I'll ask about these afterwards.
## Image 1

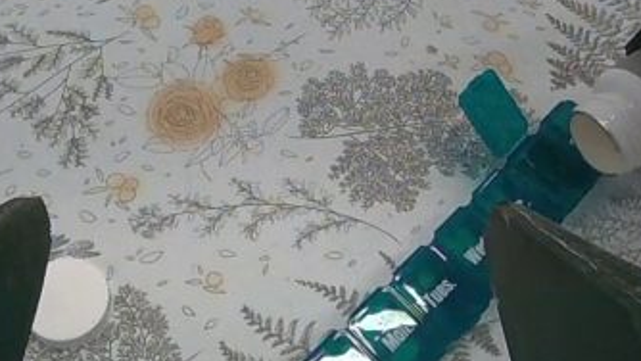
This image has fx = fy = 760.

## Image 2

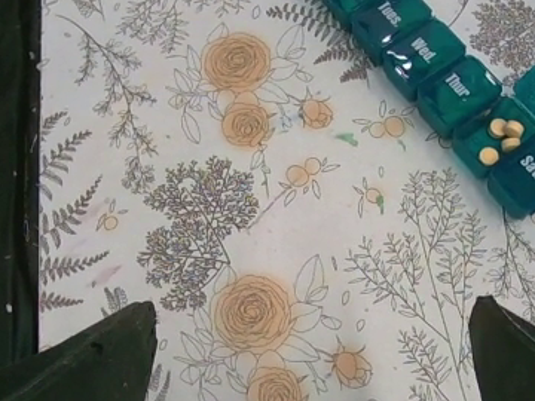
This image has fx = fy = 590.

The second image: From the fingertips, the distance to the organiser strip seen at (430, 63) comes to 203 millimetres.
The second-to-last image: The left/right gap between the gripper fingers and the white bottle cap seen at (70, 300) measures 91 millimetres to the left.
